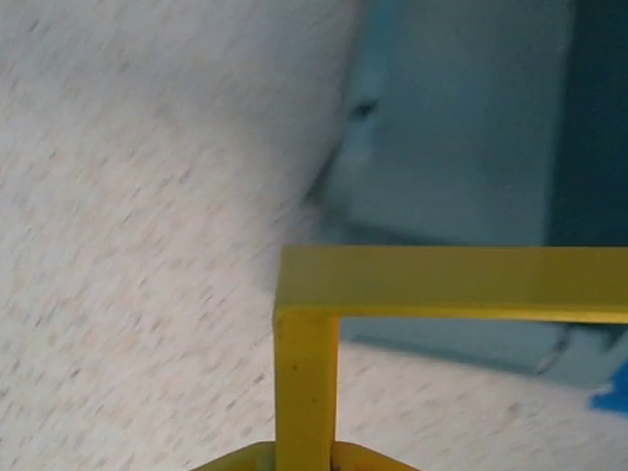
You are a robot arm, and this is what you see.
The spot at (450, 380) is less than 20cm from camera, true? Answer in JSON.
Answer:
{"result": false}
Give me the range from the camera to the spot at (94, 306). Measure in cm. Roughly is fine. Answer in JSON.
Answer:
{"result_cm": 27}
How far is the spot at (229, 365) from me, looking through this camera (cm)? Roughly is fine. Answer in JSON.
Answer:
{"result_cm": 28}
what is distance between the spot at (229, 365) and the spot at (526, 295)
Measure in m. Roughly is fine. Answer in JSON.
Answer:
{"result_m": 0.23}
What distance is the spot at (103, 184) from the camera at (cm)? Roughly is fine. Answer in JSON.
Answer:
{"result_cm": 28}
